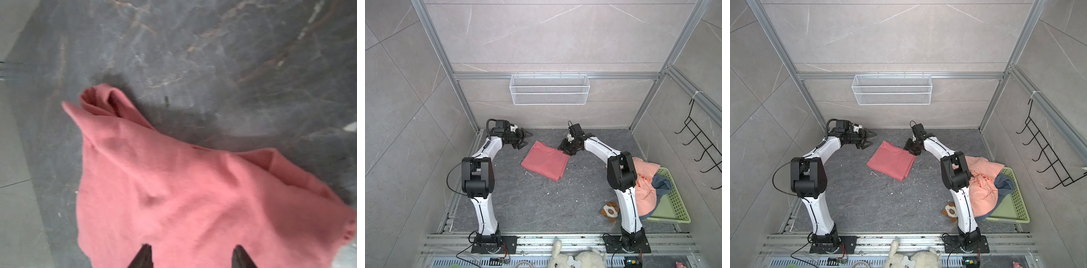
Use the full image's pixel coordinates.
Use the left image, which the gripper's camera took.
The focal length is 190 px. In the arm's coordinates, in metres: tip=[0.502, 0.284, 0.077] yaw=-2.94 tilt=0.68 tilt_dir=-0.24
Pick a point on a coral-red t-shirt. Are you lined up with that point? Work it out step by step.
Coral-red t-shirt: at (197, 196)
Where the gripper would land if lowered vertically: (226, 215)
Offset right in the image ≈ -0.022 m
Offset up in the image ≈ 0.009 m
Image right, in the arm's axes = (cos(yaw), sin(yaw)) = (cos(-2.94), sin(-2.94)) = (-0.980, -0.200)
Image up, in the arm's axes = (-sin(yaw), cos(yaw)) = (0.200, -0.980)
Move = offset right * image right + offset up * image up = -0.022 * (-0.980, -0.200) + 0.009 * (0.200, -0.980) = (0.023, -0.004) m
New position = tip + move = (0.502, 0.284) + (0.023, -0.004) = (0.525, 0.280) m
Distance to move = sqrt(0.023^2 + (-0.004)^2) = 0.023 m
Lined up (within 0.02 m)? 0.023 >= 0.02, so no
